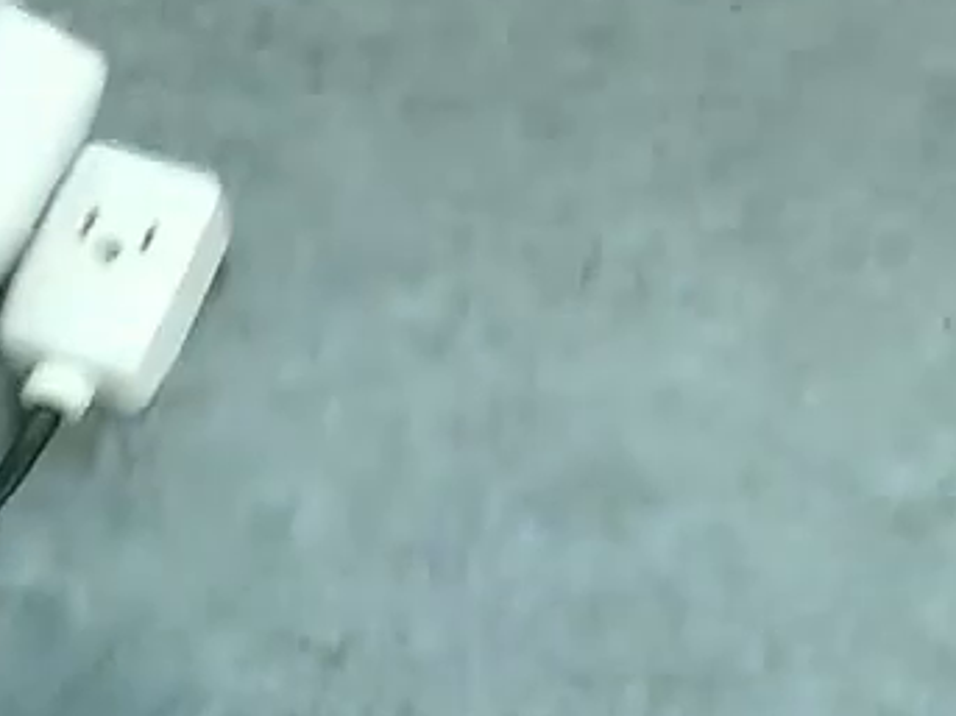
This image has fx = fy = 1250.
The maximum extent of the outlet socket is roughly 4.4 cm.
